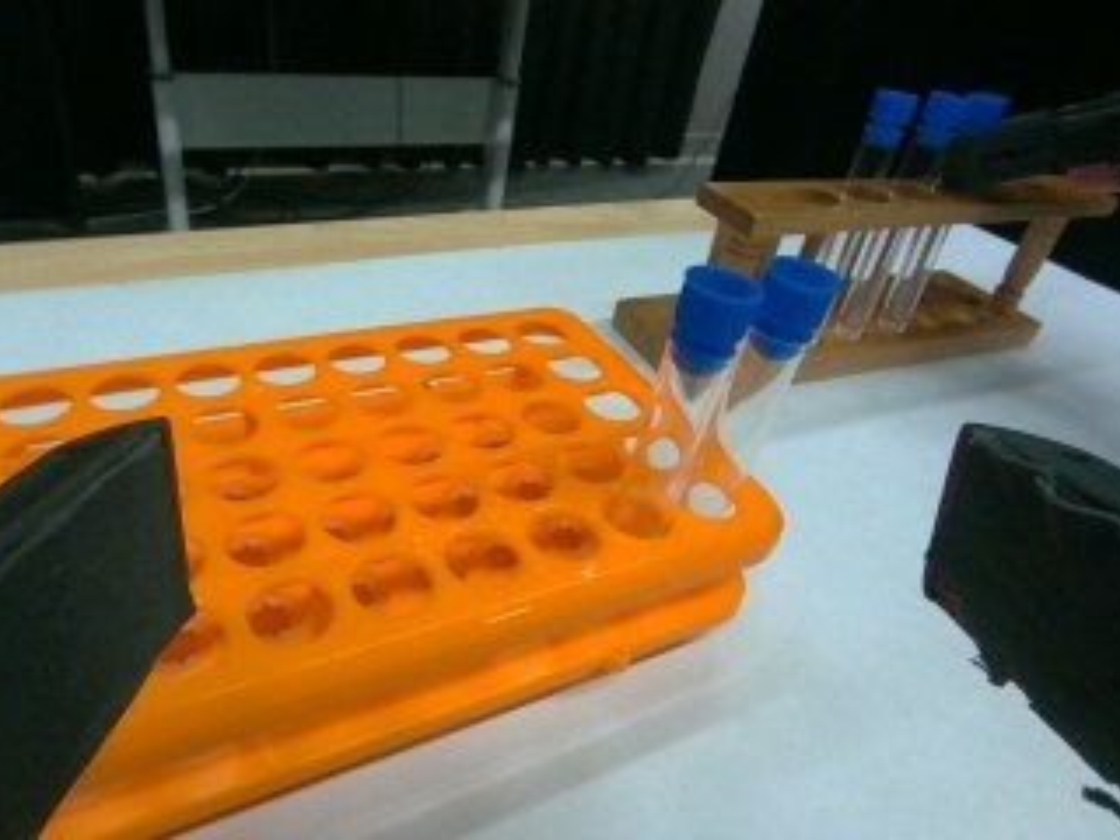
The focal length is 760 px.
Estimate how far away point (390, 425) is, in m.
0.214
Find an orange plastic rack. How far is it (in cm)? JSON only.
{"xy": [418, 579], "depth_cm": 17.5}
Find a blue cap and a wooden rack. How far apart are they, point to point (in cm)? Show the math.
Blue cap: pixel (715, 295), depth ≈ 15.2 cm
Wooden rack: pixel (971, 323), depth ≈ 40.9 cm
Difference across the image ≈ 22.0 cm
Depth difference = 40.9 - 15.2 = 25.7 cm
Total distance = √(difference across the image² + depth difference²) = √(22.0² + 25.7²) = 33.8 cm
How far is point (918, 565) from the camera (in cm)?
26.7
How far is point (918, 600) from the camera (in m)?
0.253
